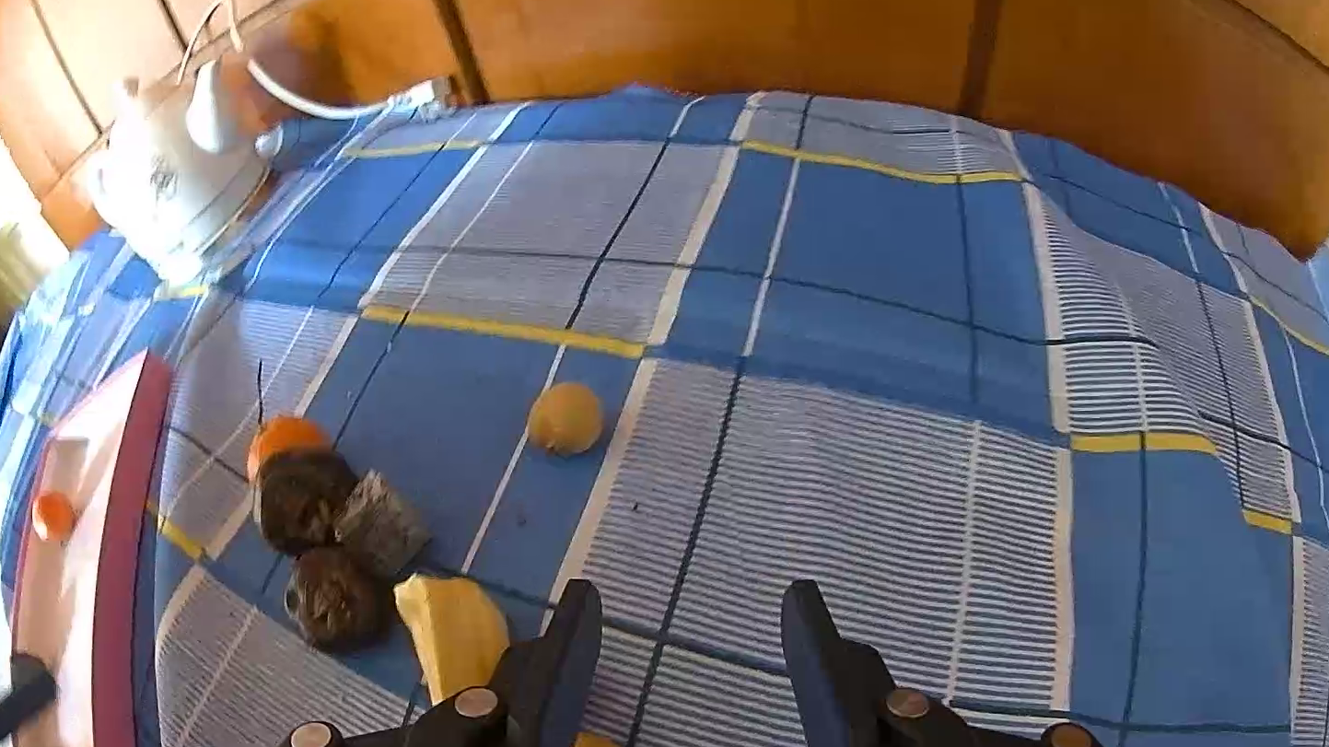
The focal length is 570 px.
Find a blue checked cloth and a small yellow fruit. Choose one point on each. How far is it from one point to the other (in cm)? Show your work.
Blue checked cloth: at (1098, 459), depth ≈ 18.2 cm
Small yellow fruit: at (565, 421), depth ≈ 19.7 cm
Gap across the image ≈ 20.6 cm
Depth gap = 19.7 - 18.2 = 1.5 cm
Total distance = √(gap across the image² + depth gap²) = √(20.6² + 1.5²) = 20.7 cm
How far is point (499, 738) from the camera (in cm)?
7.1
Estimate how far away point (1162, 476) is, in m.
0.163
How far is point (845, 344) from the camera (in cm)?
22.2
